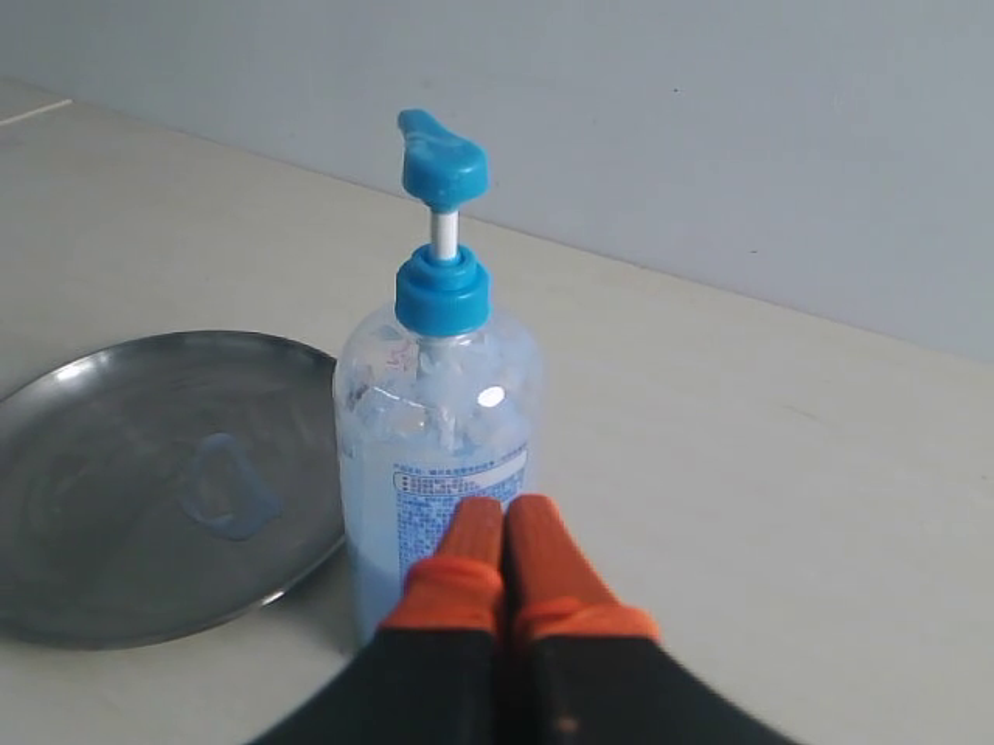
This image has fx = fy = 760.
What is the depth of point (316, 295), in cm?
64.3
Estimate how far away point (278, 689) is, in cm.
37.2
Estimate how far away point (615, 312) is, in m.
0.64
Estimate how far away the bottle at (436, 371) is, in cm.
30.0
